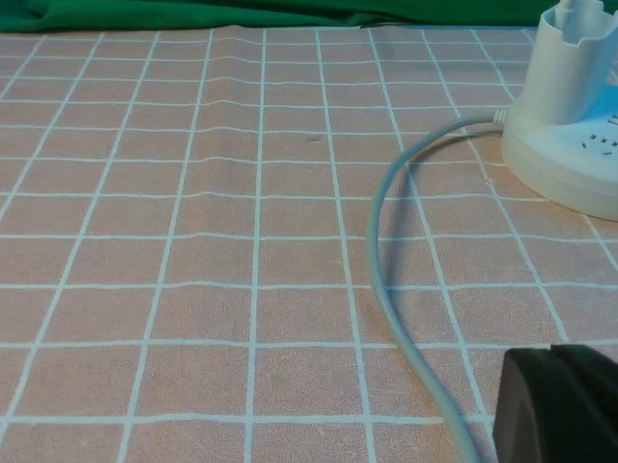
Give the depth of the point at 148,256 relative to the camera. (in centimetres) Number only. -> 34.6
what is distance between the point at 117,231 and the point at 250,283
(in centimetres) Number only. -> 8.7
Depth of the point at 226,131 from the viewer in centimetres? Number only. -> 45.6
Guess how far the point at 90,240 is from the lens. (in centimetres) Number only. -> 35.6
What distance is the point at 427,170 from the camera at in centimetres? Number only. -> 41.8
the point at 117,231 vs the point at 336,100, which is further away -> point at 336,100
Less than 20 centimetres from the camera: is that where the point at 250,283 is? -> No.
